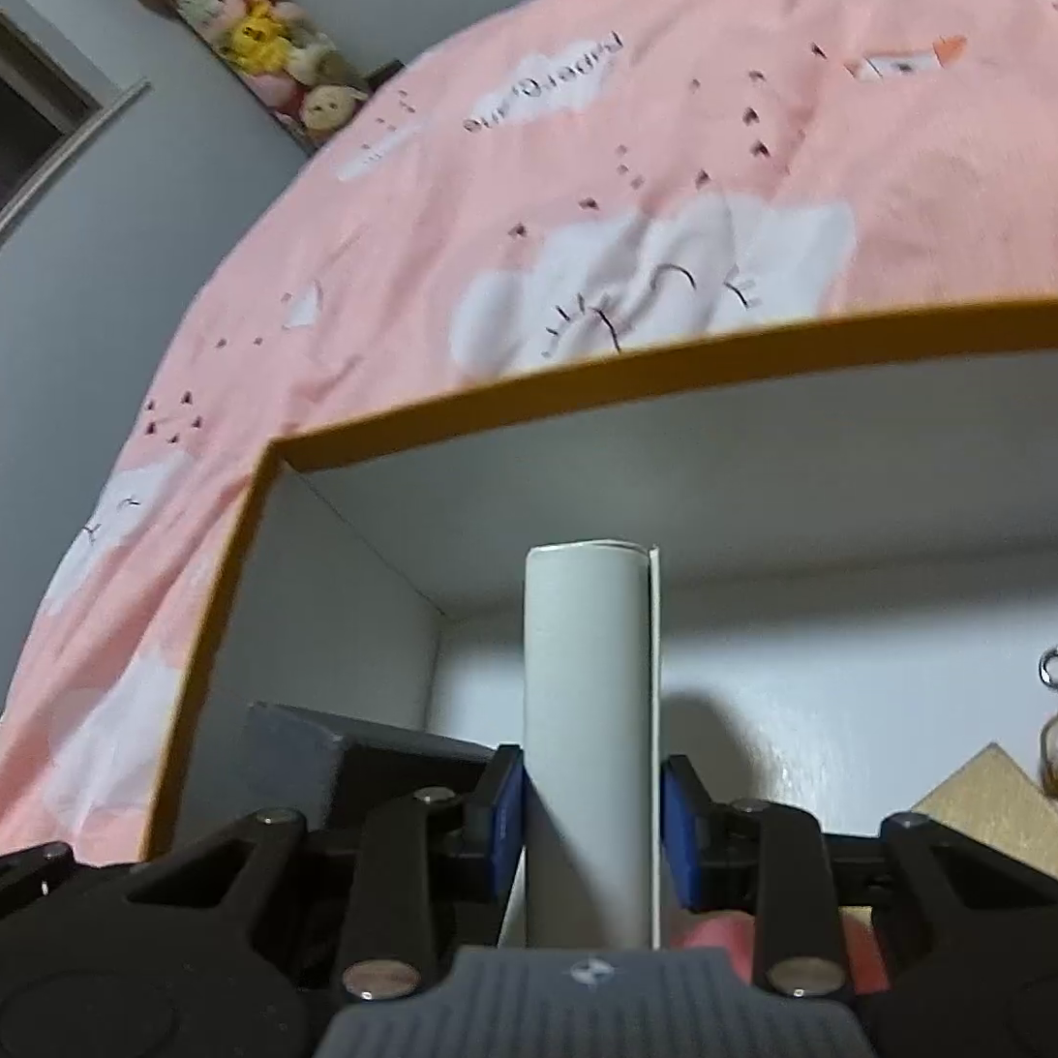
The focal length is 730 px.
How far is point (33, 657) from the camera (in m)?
0.40
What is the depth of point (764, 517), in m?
0.22
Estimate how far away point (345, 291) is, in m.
0.49
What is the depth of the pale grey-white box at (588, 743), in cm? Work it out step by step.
Physical size ≈ 2.5 cm
Edge pixels: (524, 743), (655, 743)
Apparent size = 655 - 524 = 131 px
Distance = focal length × physical size / apparent size = 730 × 2.5 / 131 = 13.9 cm
